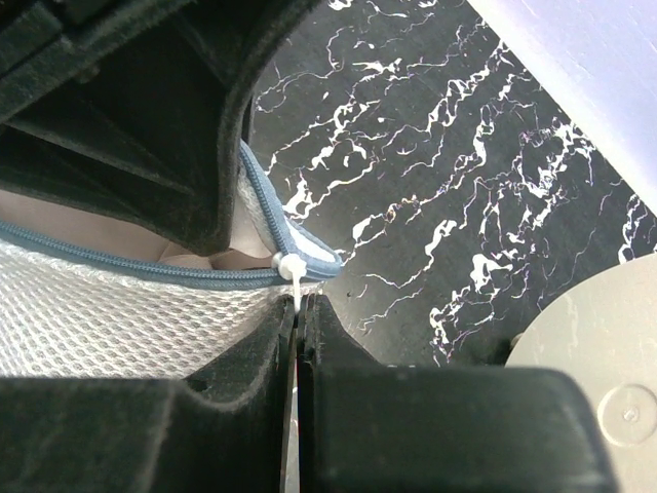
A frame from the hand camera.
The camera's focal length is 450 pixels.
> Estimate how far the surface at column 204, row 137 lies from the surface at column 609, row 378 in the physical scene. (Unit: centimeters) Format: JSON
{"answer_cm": 28.9}
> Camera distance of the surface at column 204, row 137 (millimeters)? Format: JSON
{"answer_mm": 102}
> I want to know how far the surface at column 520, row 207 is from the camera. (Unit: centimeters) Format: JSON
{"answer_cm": 47.4}
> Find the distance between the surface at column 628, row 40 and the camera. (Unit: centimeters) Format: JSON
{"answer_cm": 50.9}
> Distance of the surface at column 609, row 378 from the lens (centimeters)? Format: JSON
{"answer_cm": 27.6}
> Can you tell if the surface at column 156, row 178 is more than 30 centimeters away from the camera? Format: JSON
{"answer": false}
